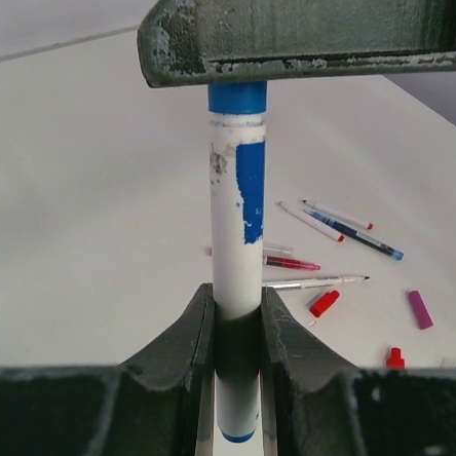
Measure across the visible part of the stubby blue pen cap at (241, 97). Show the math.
True size: about 1.4 cm
Edges: (209, 99), (266, 97)
Apparent size = sqrt((266 - 209)^2 + (99 - 97)^2) = 57 px
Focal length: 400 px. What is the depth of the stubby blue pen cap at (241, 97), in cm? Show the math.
Distance from the camera = focal length * true size / apparent size = 400 * 1.4 / 57 = 9.8 cm
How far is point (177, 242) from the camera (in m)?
0.413
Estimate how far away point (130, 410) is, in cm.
3.8
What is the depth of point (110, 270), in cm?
38.2
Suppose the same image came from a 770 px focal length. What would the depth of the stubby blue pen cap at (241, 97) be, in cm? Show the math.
Distance from the camera = focal length * true size / apparent size = 770 * 1.4 / 57 = 18.9 cm
